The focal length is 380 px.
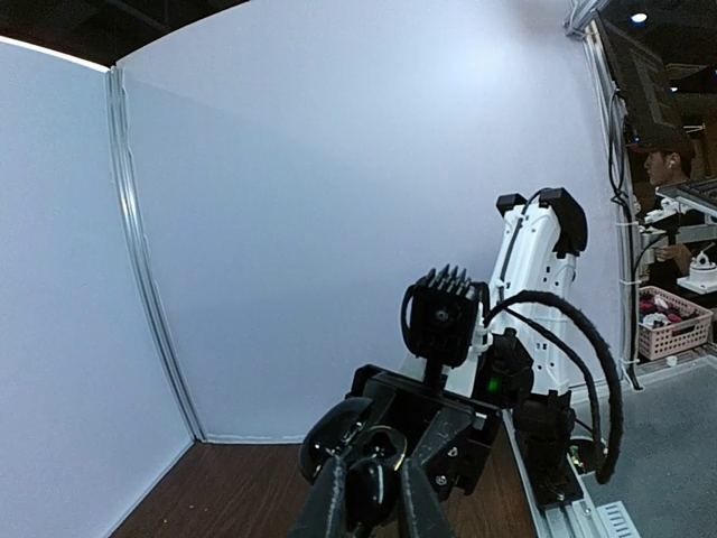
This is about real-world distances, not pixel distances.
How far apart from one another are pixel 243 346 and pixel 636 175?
87.5 centimetres

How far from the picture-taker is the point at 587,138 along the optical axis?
59.3cm

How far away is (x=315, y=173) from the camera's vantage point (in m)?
0.688

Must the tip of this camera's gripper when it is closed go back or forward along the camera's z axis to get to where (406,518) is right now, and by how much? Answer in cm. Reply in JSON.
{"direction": "back", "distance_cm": 2.5}

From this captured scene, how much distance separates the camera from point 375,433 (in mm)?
170

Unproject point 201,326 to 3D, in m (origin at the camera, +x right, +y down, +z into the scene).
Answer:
(-0.379, 0.103, 0.794)

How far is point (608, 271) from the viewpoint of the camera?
633 millimetres

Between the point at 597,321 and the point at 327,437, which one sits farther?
the point at 597,321

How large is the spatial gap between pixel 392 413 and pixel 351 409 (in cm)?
5.1

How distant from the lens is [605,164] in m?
0.596

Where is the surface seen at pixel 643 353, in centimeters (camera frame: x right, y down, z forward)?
(62.5, 16.5, 69.1)

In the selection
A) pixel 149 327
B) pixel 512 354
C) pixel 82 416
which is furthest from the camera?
pixel 149 327

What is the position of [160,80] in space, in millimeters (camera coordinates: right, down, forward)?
(-480, -464, 698)

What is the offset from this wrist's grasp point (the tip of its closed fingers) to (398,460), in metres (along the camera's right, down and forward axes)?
(0.012, 0.028, 0.065)

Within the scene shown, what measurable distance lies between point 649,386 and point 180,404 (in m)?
1.064

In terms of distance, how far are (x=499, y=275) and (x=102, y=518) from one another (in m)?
0.789

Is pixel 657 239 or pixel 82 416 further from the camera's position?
pixel 657 239

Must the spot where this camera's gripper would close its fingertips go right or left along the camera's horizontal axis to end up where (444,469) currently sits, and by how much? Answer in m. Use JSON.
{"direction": "right", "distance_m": 0.043}

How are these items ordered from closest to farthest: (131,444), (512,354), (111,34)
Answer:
(512,354)
(131,444)
(111,34)

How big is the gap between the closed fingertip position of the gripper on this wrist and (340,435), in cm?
6.4

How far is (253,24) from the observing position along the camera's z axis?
64.5cm

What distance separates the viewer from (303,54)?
2.115ft

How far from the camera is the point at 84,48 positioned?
1.864 metres

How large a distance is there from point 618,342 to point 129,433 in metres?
1.032

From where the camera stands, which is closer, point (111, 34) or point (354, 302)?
point (354, 302)

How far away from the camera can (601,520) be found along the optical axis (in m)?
0.362

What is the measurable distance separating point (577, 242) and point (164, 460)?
0.905 m
